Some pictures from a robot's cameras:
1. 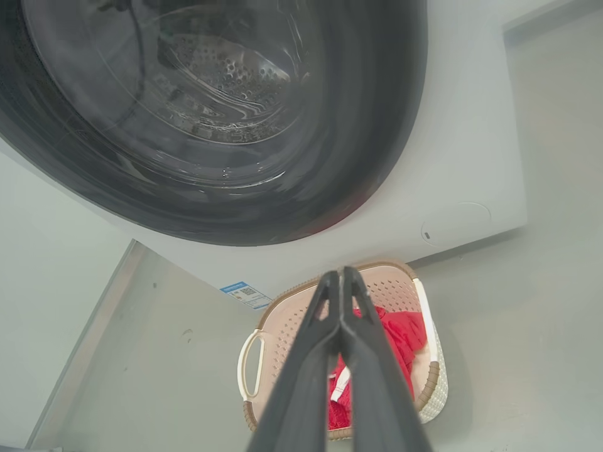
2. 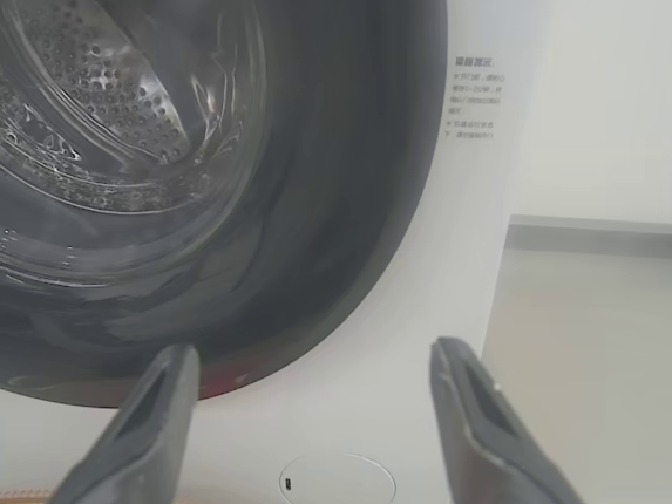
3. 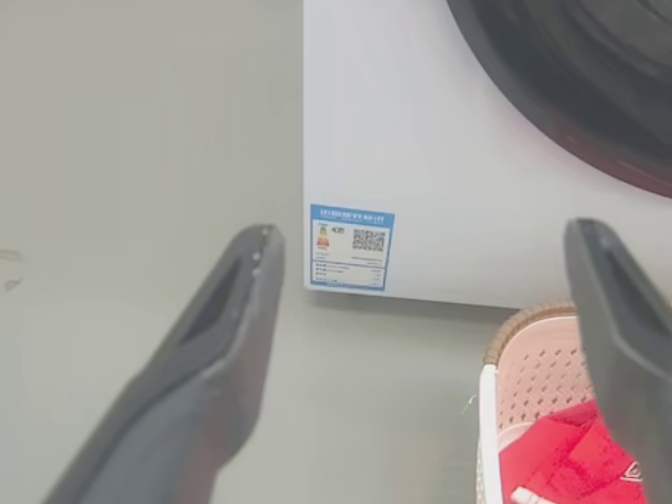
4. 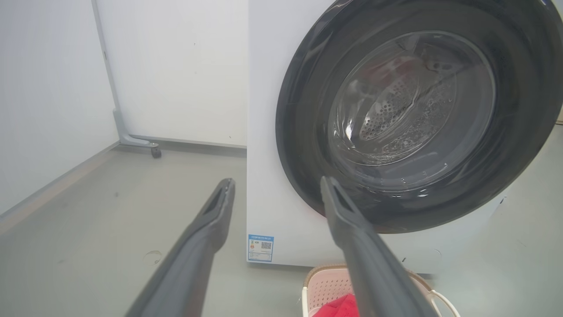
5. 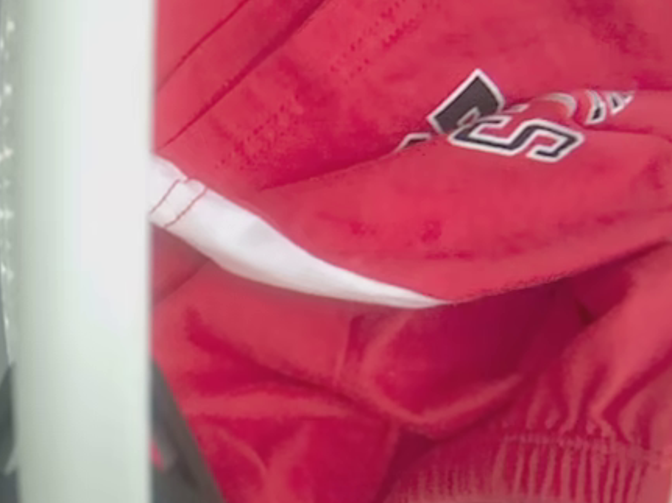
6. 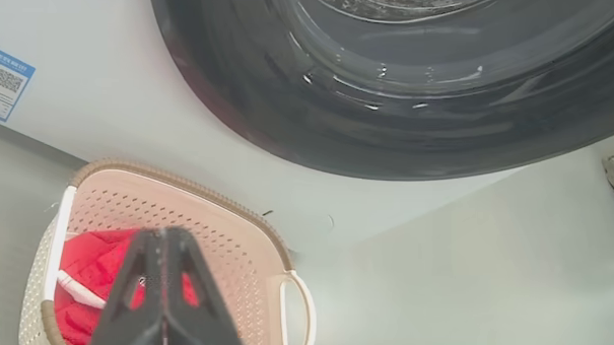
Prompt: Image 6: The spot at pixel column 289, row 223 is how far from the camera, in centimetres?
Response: 76.1

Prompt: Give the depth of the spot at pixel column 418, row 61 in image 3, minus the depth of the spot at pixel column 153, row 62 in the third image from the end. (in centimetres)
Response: -56.0

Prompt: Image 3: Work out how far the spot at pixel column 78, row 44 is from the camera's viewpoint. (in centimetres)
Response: 95.0

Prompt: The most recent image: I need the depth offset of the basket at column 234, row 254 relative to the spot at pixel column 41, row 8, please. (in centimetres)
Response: 21.9

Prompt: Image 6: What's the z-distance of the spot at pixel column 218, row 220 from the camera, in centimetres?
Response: 60.8

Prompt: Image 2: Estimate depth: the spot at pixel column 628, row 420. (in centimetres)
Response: 66.3

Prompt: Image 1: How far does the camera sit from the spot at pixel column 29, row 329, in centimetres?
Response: 90.4

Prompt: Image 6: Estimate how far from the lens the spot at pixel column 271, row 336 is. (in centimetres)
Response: 58.5

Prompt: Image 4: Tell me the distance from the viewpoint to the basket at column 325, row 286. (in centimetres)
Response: 52.0

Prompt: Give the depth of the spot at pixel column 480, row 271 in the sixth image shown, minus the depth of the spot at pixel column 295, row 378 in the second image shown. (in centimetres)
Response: 92.0

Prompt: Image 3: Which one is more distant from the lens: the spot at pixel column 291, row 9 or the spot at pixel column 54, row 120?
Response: spot at pixel column 291, row 9

